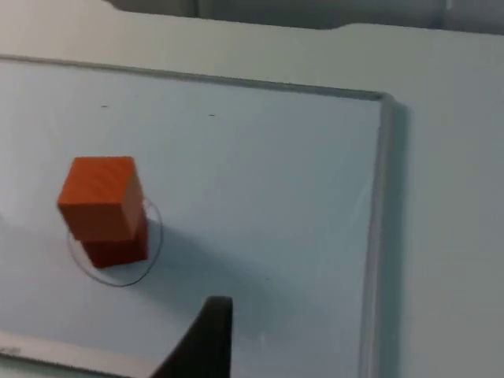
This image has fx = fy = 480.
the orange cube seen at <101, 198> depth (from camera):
36.8 centimeters
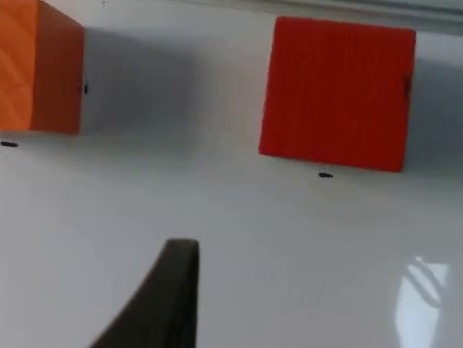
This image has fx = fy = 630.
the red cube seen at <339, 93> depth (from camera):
20.3 centimeters
